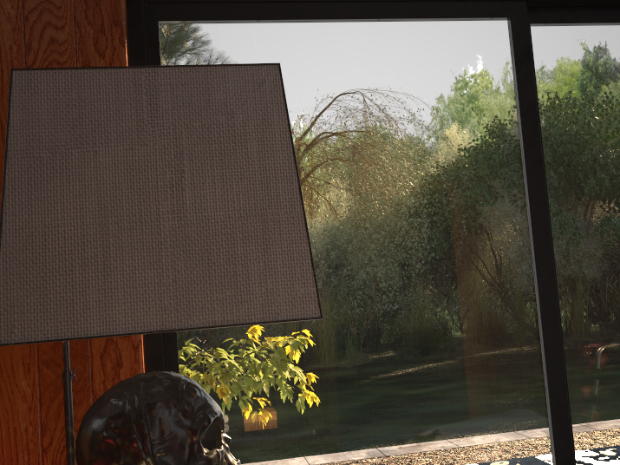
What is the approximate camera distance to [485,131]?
213cm

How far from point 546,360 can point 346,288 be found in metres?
0.59

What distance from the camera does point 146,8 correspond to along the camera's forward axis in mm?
2023

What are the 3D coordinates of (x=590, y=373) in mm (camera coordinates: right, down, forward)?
(798, 400, 2148)

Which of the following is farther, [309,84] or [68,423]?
[309,84]

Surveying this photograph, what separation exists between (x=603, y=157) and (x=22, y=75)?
184 centimetres

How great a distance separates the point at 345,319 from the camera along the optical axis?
79.7 inches

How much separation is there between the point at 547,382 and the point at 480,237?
44 cm

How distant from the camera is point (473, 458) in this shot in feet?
6.67

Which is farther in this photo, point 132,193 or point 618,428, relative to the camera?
point 618,428

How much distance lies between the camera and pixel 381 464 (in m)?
2.00

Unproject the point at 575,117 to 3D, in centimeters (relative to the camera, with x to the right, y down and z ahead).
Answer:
(78, -34, 222)

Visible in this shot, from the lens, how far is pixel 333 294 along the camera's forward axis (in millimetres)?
2025

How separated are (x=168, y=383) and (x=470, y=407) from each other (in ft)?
4.43

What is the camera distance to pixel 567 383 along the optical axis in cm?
213

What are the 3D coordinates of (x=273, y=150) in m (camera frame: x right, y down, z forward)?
(-0.04, -0.09, 0.81)

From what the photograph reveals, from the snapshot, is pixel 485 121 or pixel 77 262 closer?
pixel 77 262

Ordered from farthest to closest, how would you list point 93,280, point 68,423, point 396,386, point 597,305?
point 597,305 > point 396,386 > point 68,423 > point 93,280

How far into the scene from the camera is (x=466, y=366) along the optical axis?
206cm

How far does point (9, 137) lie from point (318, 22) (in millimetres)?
1440

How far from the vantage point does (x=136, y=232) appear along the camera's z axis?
775mm

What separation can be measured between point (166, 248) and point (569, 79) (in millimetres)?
1772

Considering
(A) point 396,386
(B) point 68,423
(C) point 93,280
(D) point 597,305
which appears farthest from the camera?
(D) point 597,305
